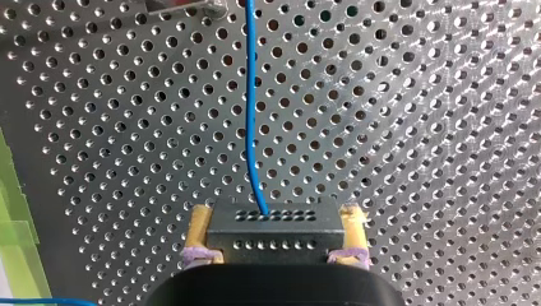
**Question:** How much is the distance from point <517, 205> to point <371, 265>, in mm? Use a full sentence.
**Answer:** Between point <517, 205> and point <371, 265>, the distance is 137 mm.

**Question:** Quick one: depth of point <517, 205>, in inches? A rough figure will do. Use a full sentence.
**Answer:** The distance from the camera to point <517, 205> is 13 in.

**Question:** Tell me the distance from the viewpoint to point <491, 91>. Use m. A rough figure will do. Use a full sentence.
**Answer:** The camera is separated from point <491, 91> by 0.31 m.

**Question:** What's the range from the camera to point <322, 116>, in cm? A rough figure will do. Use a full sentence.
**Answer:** Point <322, 116> appears at a camera distance of 32 cm.

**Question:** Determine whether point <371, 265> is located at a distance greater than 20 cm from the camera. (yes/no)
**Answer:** yes

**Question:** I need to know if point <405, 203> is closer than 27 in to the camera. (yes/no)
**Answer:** yes

